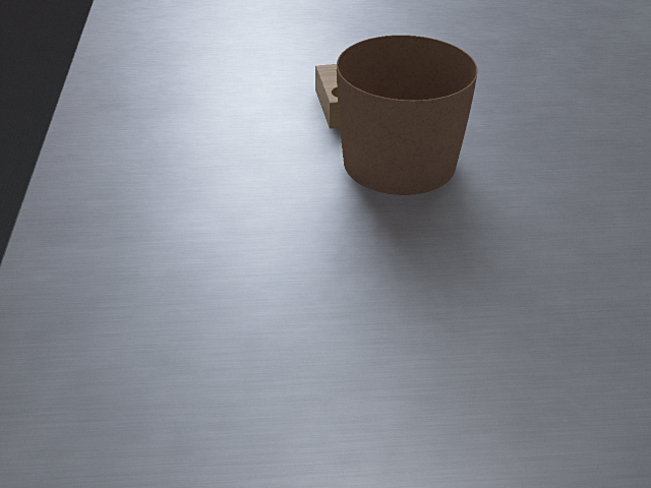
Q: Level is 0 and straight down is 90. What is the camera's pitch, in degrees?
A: approx. 39°
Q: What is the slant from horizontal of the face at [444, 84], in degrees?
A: approx. 85°
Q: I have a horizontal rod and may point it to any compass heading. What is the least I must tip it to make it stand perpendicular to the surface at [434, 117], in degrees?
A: approx. 3°
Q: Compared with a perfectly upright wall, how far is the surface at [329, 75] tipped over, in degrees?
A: approx. 90°
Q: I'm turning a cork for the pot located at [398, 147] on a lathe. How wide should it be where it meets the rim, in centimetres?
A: approx. 11.7 cm
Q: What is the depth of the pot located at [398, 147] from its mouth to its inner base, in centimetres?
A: approx. 9.1 cm
